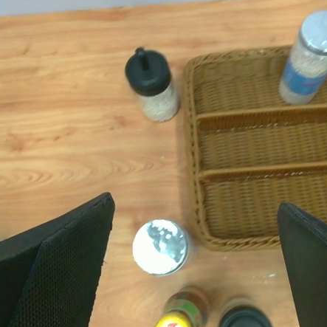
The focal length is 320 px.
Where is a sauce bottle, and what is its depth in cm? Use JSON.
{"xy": [182, 322], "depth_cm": 27.0}
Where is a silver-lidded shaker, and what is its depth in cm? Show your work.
Pixel: (160, 246)
Edges: (134, 239), (187, 256)
Apparent size = √((187 − 134)² + (256 − 239)²) = 56 px
Actual size ≈ 5.8 cm
Depth = focal length × actual size / apparent size = 320 × 5.8 / 56 = 33.1 cm
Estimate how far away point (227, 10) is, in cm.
58.6
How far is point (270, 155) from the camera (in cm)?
49.5
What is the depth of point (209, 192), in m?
0.482
